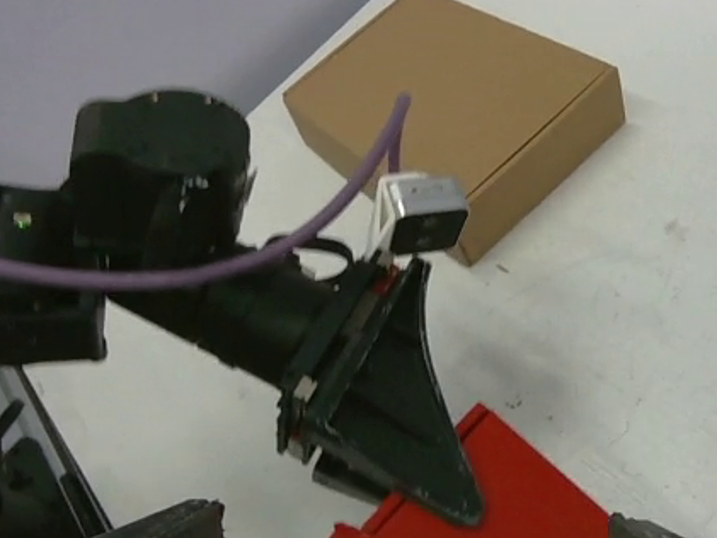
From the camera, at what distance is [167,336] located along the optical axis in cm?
62.7

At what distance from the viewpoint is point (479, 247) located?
0.520 metres

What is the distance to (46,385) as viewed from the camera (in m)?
0.660

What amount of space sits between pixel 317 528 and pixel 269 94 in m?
0.504

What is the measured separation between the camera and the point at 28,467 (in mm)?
584

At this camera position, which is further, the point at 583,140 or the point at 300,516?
the point at 583,140

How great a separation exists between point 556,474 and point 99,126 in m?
0.236

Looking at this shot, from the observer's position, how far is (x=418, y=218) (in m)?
0.342

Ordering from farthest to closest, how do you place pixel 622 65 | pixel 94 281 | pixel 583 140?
pixel 622 65 > pixel 583 140 > pixel 94 281

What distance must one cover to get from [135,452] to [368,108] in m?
0.350

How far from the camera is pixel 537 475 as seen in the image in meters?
0.285

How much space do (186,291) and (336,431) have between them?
93mm

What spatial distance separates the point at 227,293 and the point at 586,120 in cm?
34.0

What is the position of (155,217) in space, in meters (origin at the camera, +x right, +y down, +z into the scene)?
(-0.082, -0.021, 0.280)

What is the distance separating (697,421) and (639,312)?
0.276ft

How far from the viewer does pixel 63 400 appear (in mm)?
637

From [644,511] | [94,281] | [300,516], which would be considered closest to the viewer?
[94,281]

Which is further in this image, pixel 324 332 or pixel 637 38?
pixel 637 38

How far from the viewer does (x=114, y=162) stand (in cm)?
26.4

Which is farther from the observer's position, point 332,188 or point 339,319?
point 332,188

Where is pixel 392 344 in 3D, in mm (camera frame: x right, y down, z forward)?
(16, 34, 301)

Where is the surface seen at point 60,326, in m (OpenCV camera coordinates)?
(-0.127, 0.024, 0.297)

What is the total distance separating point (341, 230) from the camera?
609 mm
